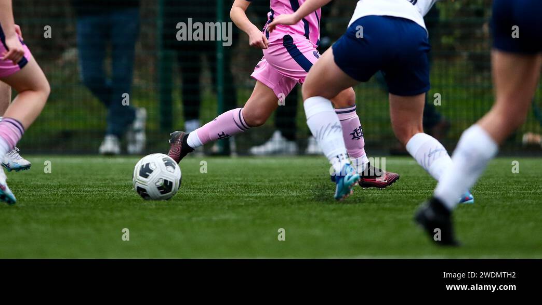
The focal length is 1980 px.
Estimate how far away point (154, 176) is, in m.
11.328
